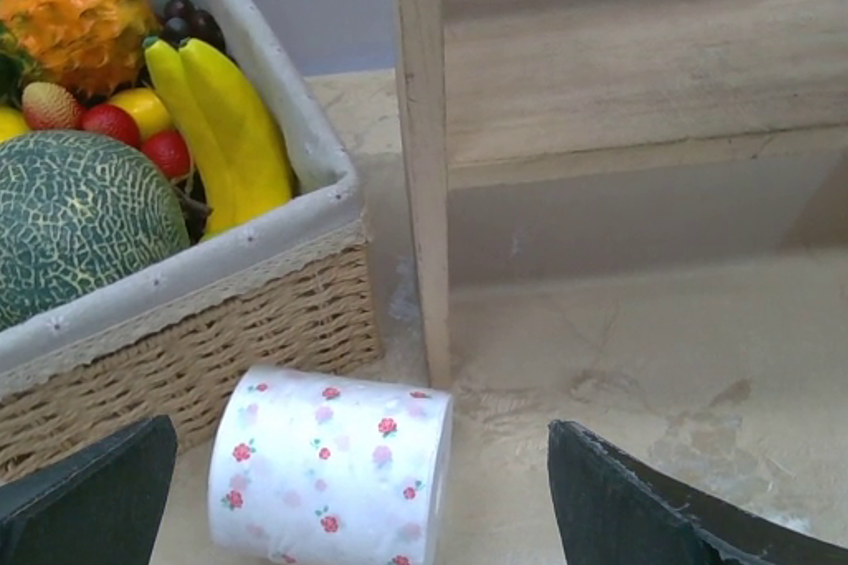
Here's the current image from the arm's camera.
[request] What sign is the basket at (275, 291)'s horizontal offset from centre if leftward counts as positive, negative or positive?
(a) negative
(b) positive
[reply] (b)
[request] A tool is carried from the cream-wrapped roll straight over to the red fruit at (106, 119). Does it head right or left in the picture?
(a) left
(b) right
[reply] (a)
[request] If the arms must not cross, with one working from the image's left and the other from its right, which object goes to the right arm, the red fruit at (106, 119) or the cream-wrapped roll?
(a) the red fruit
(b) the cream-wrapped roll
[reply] (b)
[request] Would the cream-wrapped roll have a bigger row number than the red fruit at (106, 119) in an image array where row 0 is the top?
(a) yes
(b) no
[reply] (a)
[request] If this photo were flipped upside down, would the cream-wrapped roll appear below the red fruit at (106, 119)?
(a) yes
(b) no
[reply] (b)
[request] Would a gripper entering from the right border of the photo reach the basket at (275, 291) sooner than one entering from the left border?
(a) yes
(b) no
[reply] (b)
